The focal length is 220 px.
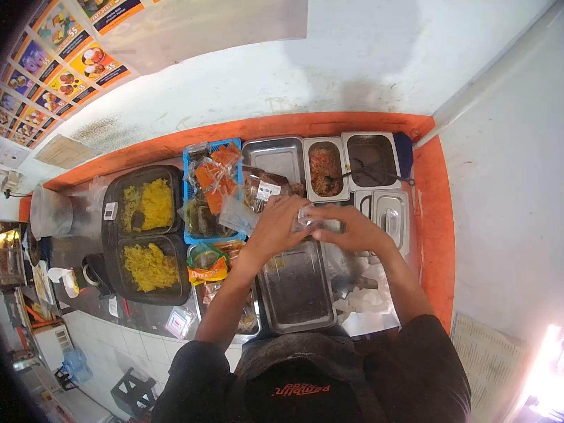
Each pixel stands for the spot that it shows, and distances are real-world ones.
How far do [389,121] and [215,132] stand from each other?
0.505m

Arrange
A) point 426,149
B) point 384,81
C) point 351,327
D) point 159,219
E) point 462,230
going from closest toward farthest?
point 384,81, point 462,230, point 426,149, point 159,219, point 351,327

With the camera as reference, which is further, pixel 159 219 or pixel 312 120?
pixel 159 219

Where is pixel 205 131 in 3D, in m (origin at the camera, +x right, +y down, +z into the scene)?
(-0.224, -0.225, 0.566)

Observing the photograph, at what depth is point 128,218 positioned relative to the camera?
2.202ft

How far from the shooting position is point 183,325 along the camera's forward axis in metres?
0.632

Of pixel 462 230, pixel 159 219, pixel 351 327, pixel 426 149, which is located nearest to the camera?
pixel 462 230

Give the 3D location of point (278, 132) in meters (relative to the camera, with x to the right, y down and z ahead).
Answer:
(-0.014, -0.240, 0.633)

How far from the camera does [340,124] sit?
1.892 feet

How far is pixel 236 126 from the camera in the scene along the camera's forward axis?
1.826 feet

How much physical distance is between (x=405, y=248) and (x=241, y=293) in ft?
1.411

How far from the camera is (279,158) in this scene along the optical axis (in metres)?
0.676

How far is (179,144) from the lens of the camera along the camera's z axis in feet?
2.022

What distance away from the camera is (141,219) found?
0.632m

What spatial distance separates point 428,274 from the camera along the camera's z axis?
0.588 meters

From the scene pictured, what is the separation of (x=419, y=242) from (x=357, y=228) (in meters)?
0.474

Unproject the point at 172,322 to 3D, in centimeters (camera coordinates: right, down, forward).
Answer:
(-40.0, 39.1, 63.3)

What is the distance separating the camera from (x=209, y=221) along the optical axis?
2.048ft

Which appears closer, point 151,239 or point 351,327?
point 151,239

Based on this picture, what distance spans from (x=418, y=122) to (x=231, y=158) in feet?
1.900

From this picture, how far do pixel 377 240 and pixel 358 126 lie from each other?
39.0 centimetres

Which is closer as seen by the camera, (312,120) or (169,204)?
(312,120)

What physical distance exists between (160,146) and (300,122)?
0.458 metres
